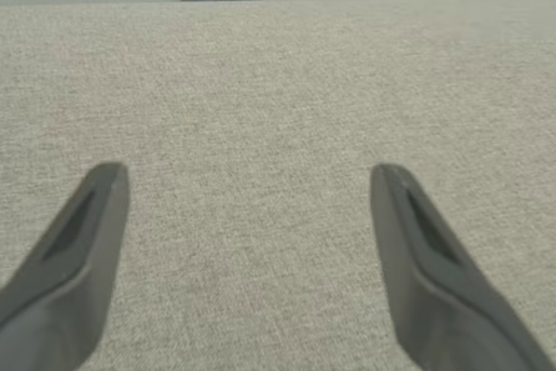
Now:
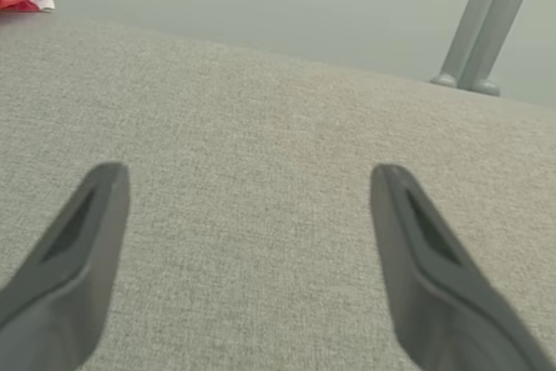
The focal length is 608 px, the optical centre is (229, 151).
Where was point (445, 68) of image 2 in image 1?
out of view
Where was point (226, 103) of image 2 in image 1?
out of view
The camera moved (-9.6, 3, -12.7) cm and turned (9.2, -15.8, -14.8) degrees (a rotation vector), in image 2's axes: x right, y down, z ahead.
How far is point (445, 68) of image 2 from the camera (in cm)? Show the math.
Match in image 1: out of view, so can't triangulate
Depth ≈ 78.7 cm
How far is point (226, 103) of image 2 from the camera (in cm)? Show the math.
Match in image 1: out of view, so can't triangulate
Depth ≈ 36.6 cm
